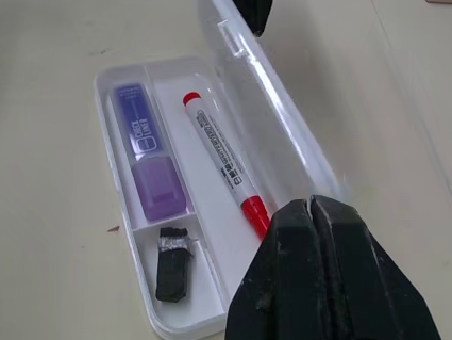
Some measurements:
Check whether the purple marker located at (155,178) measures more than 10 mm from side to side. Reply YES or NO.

YES

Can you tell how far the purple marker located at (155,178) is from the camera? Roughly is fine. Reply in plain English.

It's 263 mm away.

